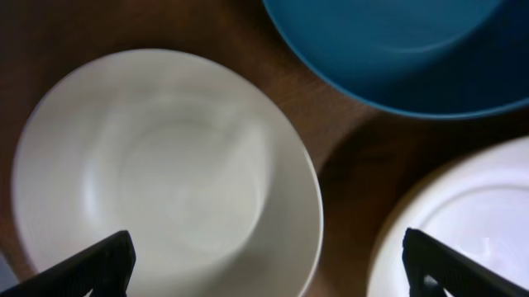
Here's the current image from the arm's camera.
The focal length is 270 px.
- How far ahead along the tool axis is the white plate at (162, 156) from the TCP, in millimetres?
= 119
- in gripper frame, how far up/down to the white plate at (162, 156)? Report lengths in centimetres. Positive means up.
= -2.4
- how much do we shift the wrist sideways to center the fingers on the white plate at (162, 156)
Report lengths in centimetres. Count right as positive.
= -8.0
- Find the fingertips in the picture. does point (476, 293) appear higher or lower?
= lower
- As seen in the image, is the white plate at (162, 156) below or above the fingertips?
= above
